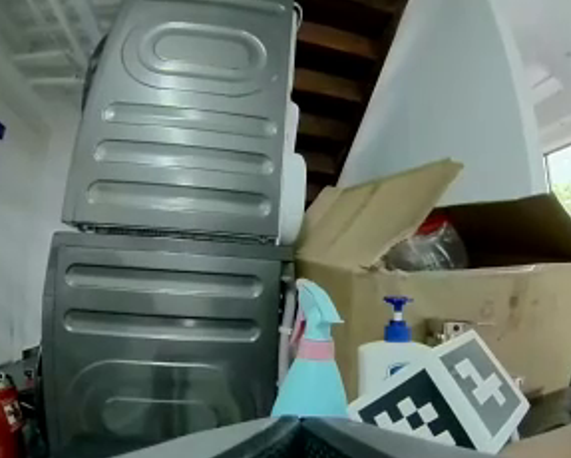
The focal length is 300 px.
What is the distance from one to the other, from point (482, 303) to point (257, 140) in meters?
0.552

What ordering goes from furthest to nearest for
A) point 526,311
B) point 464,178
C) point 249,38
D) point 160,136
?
point 464,178 → point 249,38 → point 160,136 → point 526,311

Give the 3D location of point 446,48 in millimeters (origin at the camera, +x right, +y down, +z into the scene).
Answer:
(743, -871, 1238)

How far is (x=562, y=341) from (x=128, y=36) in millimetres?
1175

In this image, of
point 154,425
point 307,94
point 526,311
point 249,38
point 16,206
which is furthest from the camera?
point 16,206

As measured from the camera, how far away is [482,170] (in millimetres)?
1009

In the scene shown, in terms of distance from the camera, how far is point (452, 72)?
120.1cm

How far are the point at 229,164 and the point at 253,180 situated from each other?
62mm

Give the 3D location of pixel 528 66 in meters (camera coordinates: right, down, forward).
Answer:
(2.346, -1.686, 2.346)

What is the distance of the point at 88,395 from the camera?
1.611 feet

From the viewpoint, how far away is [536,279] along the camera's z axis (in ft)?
1.400

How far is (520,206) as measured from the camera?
1.671ft

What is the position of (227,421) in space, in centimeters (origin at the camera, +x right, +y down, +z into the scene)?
(-12.4, 39.8, 54.3)

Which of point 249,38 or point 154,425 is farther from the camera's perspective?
point 249,38

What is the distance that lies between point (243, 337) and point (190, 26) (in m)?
0.756

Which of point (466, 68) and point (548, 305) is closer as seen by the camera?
point (548, 305)

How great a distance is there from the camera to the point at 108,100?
0.607m

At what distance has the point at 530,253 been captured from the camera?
0.628 m

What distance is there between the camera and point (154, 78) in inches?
25.21

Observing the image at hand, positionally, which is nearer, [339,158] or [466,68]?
[466,68]

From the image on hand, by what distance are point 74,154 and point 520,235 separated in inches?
39.84

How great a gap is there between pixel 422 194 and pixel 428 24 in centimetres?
147.3

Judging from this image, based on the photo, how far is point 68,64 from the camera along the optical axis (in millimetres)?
1903
